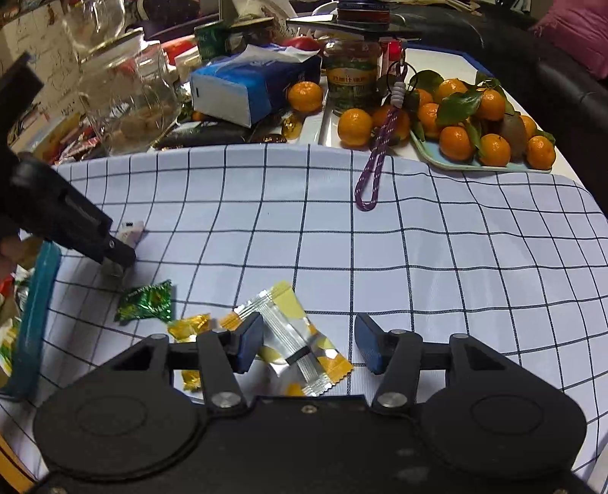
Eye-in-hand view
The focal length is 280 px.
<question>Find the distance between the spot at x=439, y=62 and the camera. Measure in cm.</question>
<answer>The depth is 51.5 cm.</answer>
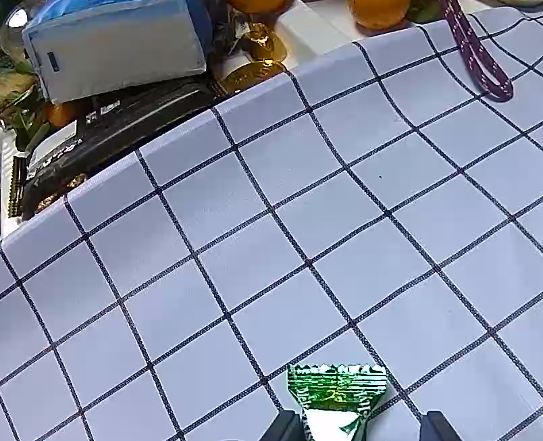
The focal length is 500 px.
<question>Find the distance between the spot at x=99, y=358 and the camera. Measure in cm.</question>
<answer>The depth is 21.4 cm.</answer>
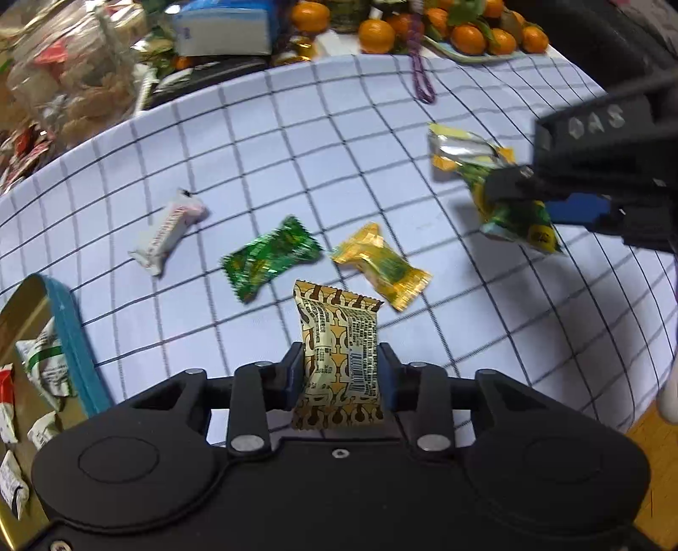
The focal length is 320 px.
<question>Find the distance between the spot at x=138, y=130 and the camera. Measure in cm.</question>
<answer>The depth is 20.4 cm.</answer>
